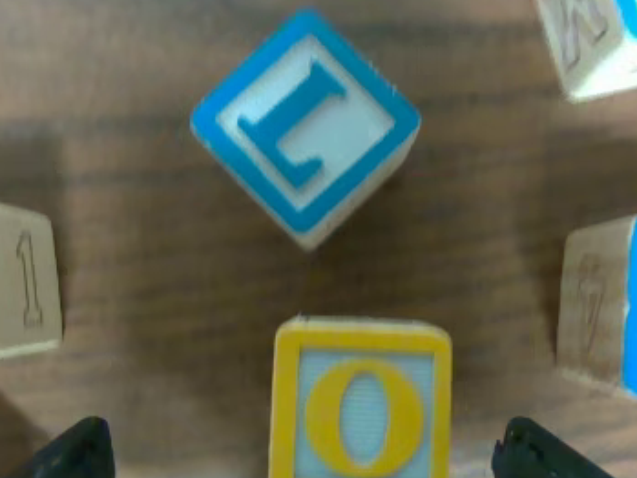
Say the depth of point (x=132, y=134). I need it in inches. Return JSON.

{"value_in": 5.3}

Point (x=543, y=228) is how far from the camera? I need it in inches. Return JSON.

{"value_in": 5.1}

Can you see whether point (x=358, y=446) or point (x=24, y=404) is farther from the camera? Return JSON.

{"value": "point (x=24, y=404)"}

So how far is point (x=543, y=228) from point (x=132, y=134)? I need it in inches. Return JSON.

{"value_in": 3.7}

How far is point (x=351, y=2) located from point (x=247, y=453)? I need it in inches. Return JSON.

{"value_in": 4.1}

